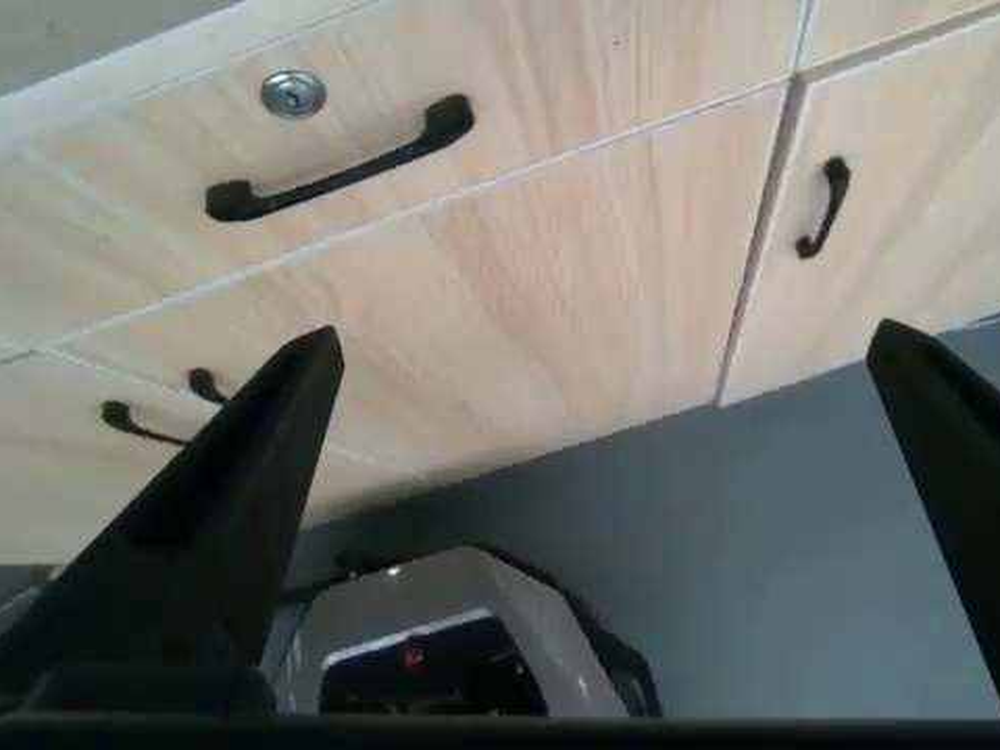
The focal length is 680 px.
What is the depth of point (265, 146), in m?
0.288
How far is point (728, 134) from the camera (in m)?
0.392
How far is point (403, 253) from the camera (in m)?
0.402
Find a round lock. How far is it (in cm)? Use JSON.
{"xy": [288, 92], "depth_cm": 26.6}
